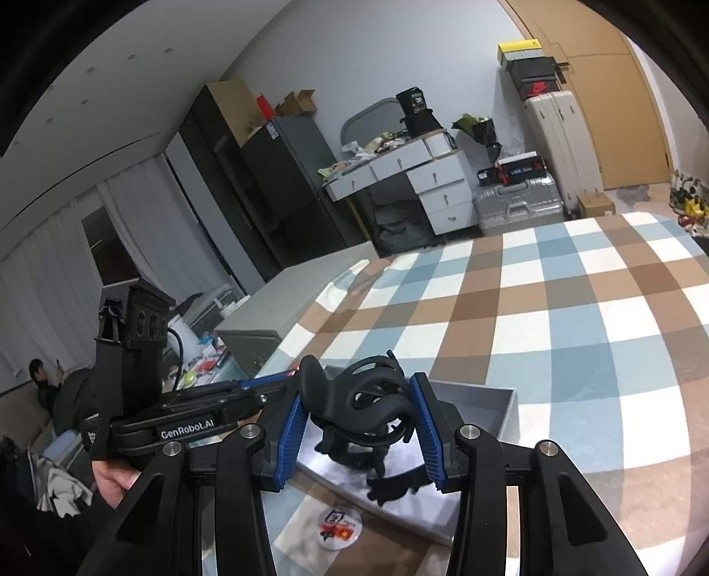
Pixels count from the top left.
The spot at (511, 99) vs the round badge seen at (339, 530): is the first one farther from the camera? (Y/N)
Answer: Y
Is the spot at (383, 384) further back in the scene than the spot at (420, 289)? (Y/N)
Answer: N
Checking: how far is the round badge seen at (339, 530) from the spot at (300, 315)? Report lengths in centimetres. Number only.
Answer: 40.3
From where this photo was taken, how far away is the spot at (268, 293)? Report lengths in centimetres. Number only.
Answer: 76.2
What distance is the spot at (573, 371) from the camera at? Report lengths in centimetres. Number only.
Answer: 18.0
